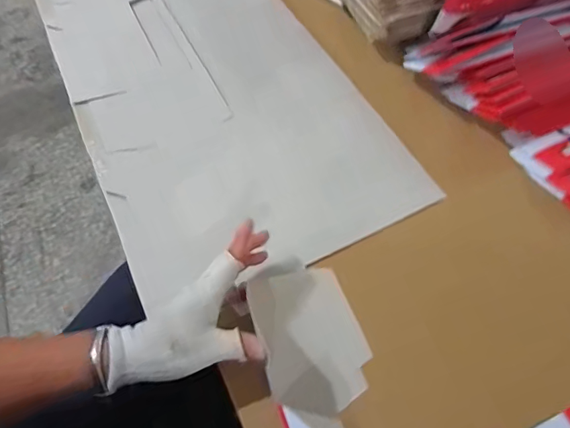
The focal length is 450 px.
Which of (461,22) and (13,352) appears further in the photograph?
(461,22)

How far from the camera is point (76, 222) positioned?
142.7 centimetres

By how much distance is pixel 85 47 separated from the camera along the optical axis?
71.4cm

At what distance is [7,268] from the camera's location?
1344 millimetres

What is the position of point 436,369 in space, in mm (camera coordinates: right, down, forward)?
(152, 154, 454)

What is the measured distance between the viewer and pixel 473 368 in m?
0.455

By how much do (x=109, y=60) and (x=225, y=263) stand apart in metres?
0.440

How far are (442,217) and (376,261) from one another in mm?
103

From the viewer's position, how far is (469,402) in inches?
17.00

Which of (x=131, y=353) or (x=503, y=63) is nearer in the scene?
(x=131, y=353)

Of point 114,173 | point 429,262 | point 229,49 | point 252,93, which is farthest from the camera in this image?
point 229,49

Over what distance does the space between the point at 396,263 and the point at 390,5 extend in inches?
14.13

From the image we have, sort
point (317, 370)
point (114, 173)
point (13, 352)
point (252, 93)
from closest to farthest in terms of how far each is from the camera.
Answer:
point (13, 352) → point (317, 370) → point (114, 173) → point (252, 93)

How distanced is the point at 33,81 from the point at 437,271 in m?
1.788

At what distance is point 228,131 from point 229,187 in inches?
3.62

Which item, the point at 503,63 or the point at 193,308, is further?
the point at 503,63

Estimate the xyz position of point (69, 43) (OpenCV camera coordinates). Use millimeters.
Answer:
(-334, -267, 715)

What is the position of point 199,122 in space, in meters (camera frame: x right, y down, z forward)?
(-0.116, -0.126, 0.623)

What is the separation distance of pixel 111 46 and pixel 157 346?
0.526 meters

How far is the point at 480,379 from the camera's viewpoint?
44.7cm

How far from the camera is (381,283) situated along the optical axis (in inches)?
19.95

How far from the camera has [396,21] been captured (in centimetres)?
61.9

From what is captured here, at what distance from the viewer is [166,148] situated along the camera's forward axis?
60.4 cm
